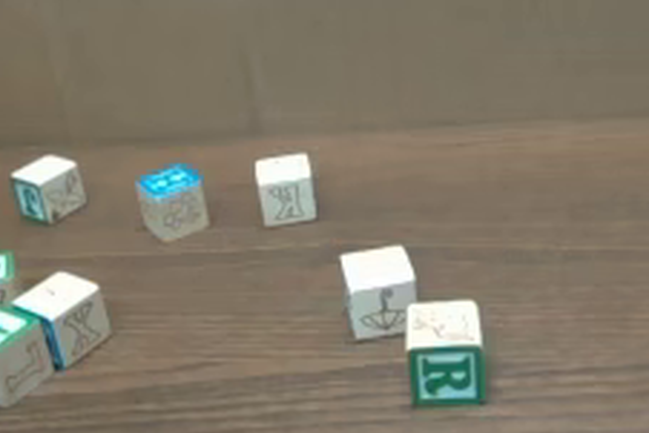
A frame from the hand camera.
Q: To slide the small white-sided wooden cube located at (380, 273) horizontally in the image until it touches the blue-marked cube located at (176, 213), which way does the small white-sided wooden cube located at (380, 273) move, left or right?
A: Left.
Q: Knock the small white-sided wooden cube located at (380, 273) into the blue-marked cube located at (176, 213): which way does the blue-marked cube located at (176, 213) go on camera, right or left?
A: Left.
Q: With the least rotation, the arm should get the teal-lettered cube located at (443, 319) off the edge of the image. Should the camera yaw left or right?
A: Left.
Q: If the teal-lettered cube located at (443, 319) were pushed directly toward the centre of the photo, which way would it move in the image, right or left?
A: Left.
